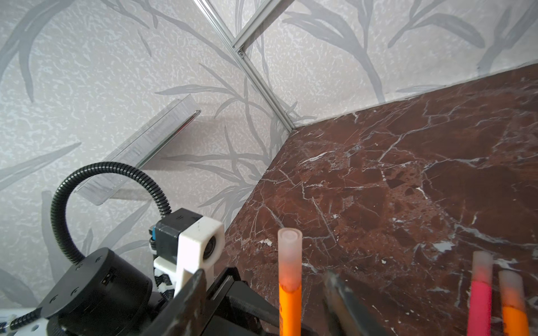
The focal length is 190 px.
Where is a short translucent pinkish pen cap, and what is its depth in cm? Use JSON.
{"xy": [290, 236], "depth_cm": 12.1}
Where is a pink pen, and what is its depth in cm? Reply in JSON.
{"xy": [479, 322], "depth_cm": 19.5}
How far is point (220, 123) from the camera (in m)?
0.723
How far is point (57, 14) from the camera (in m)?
0.480
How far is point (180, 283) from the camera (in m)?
0.141
